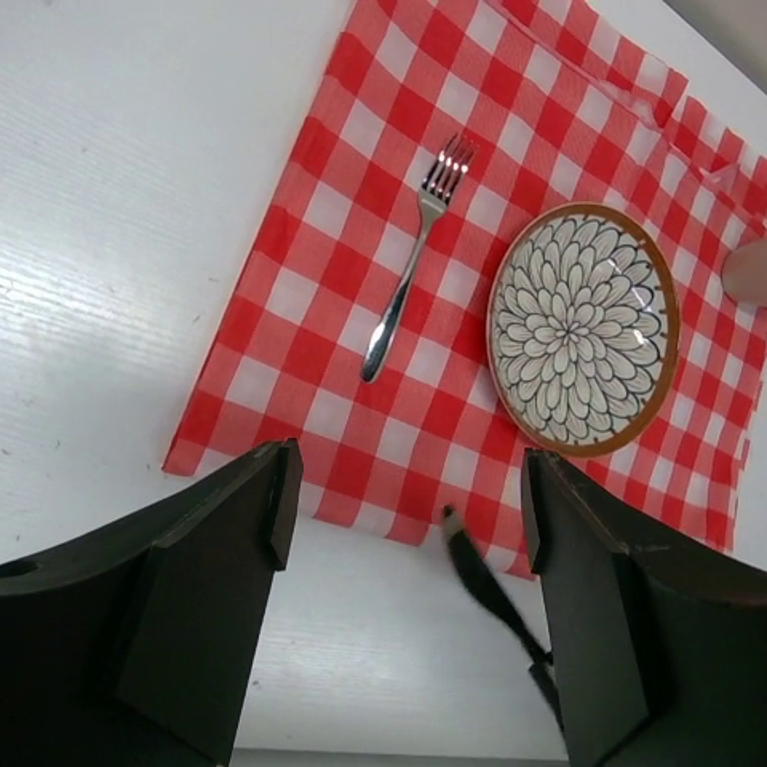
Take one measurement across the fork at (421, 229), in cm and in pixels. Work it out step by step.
Actual size ~ 19.3 cm
Edges: (361, 369), (462, 135)
Size in pixels = sqrt((462 - 361)**2 + (369 - 135)**2) = 255 px
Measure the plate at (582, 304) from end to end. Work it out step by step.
Actual size ~ 20.2 cm
Edges: (583, 203), (583, 454)
Size in pixels = 454 - 203 = 251 px
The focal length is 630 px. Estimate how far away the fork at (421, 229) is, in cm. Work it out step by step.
Distance = focal length * actual size / size in pixels = 630 * 19.3 / 255 = 47.7 cm
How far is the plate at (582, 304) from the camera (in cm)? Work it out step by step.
Distance = focal length * actual size / size in pixels = 630 * 20.2 / 251 = 50.7 cm
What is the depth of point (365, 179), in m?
0.440
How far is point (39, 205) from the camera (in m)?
0.354
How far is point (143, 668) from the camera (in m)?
0.078
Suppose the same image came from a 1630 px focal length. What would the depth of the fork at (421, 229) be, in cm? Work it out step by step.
Distance = focal length * actual size / size in pixels = 1630 * 19.3 / 255 = 123.4 cm
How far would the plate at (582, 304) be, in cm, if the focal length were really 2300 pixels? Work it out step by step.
Distance = focal length * actual size / size in pixels = 2300 * 20.2 / 251 = 185.1 cm
